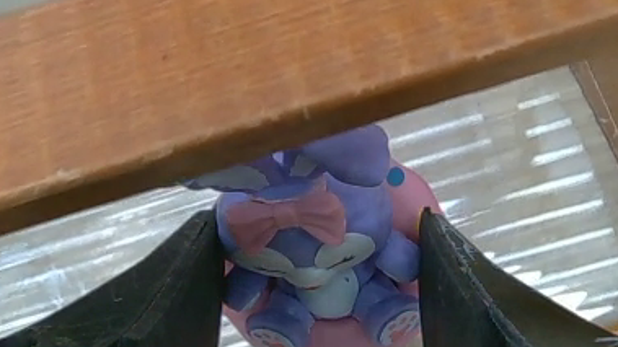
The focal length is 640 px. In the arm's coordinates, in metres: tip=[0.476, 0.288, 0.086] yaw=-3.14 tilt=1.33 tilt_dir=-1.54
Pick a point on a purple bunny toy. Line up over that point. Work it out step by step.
Purple bunny toy: pixel (318, 258)
Going straight down, the gripper lands at: (321, 227)
Gap right in the picture ≈ 0.002 m
Gap up in the picture ≈ -0.013 m
Picture right, in the arm's axes = (cos(yaw), sin(yaw)) = (cos(-3.14), sin(-3.14)) = (-1.000, -0.002)
Picture up, in the arm's axes = (-sin(yaw), cos(yaw)) = (0.002, -1.000)
Move = gap right × picture right + gap up × picture up = 0.002 × (-1.000, -0.002) + (-0.013) × (0.002, -1.000) = (-0.002, 0.013) m
Target = tip + move = (0.476, 0.288) + (-0.002, 0.013) = (0.474, 0.301) m
Distance to move = √((-0.002)² + 0.013²) = 0.013 m
Lined up already (within 0.02 m)? 0.013 < 0.02, so yes
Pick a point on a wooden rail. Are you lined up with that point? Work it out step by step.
Wooden rail: pixel (331, 26)
Going straight down, the gripper lands at: (321, 227)
Gap right in the picture ≈ 0.012 m
Gap up in the picture ≈ -0.011 m (measured in the arm's xy plane; from this camera angle, the point appears above the landing spot)
Picture right, in the arm's axes = (cos(yaw), sin(yaw)) = (cos(-3.14), sin(-3.14)) = (-1.000, -0.002)
Picture up, in the arm's axes = (-sin(yaw), cos(yaw)) = (0.002, -1.000)
Move = gap right × picture right + gap up × picture up = 0.012 × (-1.000, -0.002) + (-0.011) × (0.002, -1.000) = (-0.012, 0.011) m
Target = tip + move = (0.476, 0.288) + (-0.012, 0.011) = (0.464, 0.299) m
Distance to move = √((-0.012)² + 0.011²) = 0.016 m
Lined up (within 0.02 m)? 0.016 < 0.02, so yes
